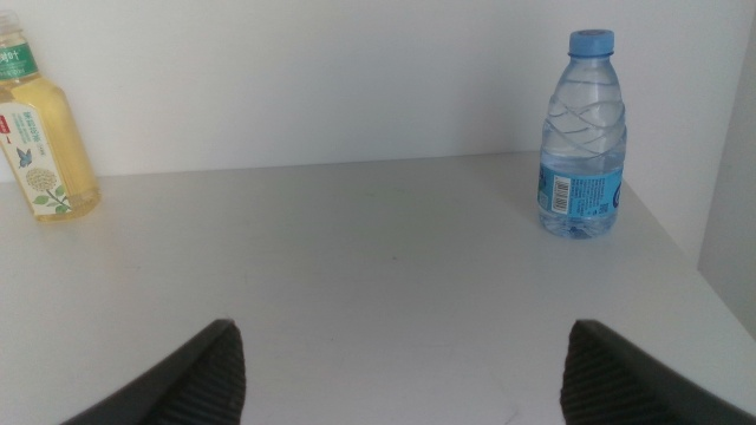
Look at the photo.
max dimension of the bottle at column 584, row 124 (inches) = 6.5
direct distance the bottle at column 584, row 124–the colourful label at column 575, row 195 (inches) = 2.2
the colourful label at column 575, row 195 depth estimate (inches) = 16.5
